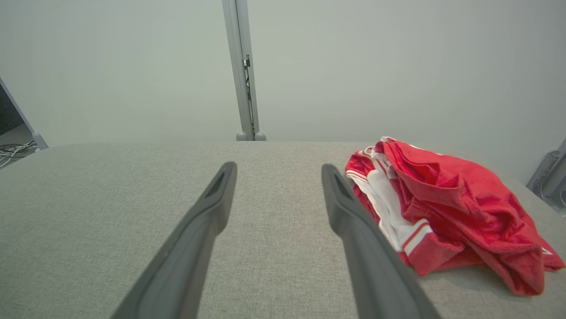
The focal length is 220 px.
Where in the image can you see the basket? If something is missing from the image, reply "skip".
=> skip
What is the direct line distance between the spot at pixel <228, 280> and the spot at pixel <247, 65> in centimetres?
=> Approximately 60.7 centimeters.
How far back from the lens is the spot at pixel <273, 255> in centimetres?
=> Approximately 23.0 centimeters.
